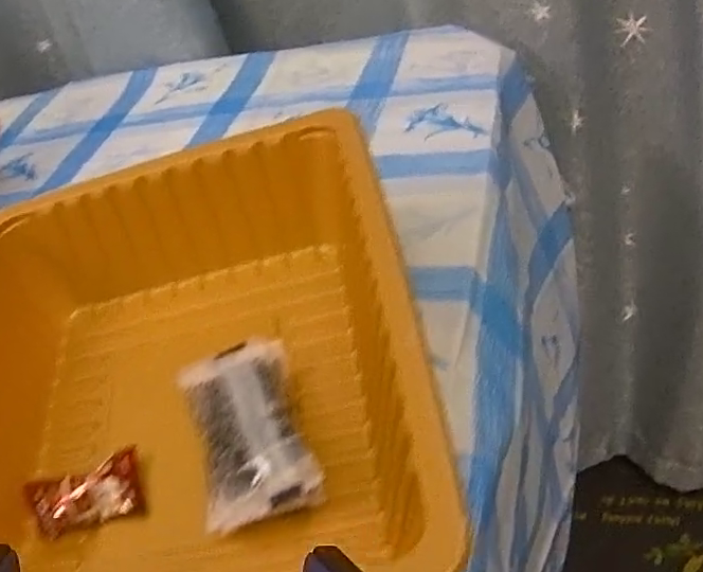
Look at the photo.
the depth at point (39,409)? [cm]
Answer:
37.4 cm
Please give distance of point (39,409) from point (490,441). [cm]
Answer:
22.1 cm
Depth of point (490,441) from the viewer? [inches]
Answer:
13.2 in
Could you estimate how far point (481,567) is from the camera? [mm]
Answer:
296 mm
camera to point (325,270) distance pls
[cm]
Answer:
41.6 cm
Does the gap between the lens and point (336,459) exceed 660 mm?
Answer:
no
